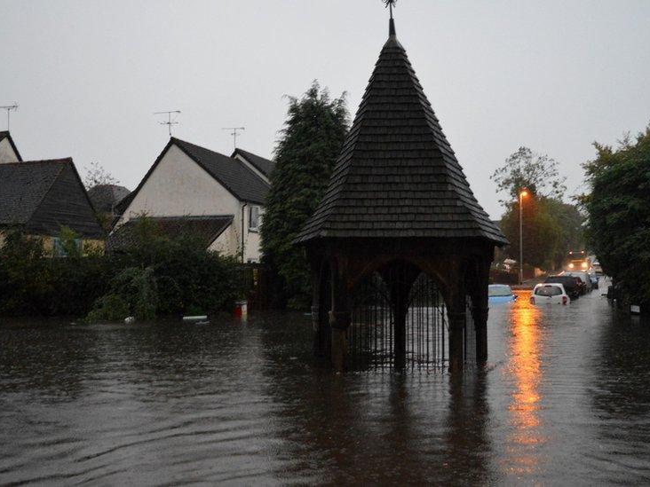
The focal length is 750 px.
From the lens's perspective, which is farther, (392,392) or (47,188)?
(47,188)

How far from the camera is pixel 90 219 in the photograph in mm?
44152

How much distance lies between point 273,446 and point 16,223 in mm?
29660

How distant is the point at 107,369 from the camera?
14.3 meters

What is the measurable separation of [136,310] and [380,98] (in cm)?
1764

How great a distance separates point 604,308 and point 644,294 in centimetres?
632

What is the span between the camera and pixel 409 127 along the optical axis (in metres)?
13.5

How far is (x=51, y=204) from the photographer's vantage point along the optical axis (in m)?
40.7

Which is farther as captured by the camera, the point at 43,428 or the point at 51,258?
the point at 51,258

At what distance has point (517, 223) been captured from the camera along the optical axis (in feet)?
257

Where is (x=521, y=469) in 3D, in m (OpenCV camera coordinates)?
(1.83, 2.11, 7.04)

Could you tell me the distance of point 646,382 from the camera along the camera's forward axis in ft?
41.6

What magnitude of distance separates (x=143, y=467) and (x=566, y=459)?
4.11 metres

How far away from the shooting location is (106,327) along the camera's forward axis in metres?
24.8

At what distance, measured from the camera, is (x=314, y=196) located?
35.2 metres

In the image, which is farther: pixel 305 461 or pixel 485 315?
pixel 485 315

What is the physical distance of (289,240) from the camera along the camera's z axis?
35.1m

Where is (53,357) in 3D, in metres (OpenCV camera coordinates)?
(-5.91, 2.48, 16.37)

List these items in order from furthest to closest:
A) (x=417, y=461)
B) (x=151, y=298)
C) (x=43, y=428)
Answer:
1. (x=151, y=298)
2. (x=43, y=428)
3. (x=417, y=461)

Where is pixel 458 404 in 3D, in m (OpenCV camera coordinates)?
(1.82, 2.20, 10.29)

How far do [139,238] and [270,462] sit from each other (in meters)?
25.3

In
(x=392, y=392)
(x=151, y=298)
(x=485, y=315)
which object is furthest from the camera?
(x=151, y=298)

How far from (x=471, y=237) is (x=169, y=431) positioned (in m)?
5.81
